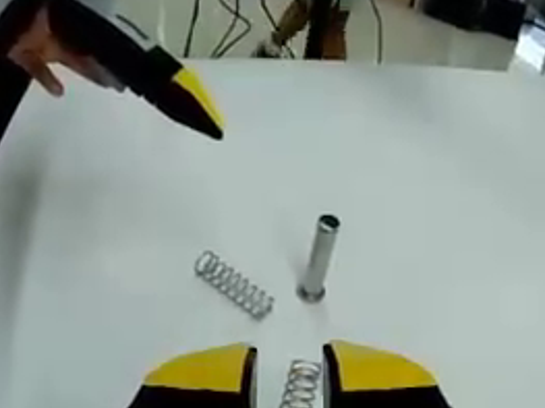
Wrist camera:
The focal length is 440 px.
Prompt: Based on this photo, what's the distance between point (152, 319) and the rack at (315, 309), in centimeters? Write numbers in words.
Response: No rack in this image

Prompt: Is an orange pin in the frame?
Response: No

Prompt: What distance is the pin from the camera at, in centimeters? Write numbers in words.
Response: Twenty-three centimetres

